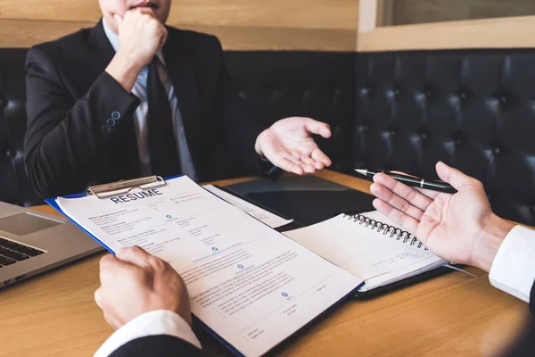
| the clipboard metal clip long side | 12.0 centimetres |
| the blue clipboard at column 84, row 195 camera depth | 105.7 centimetres |
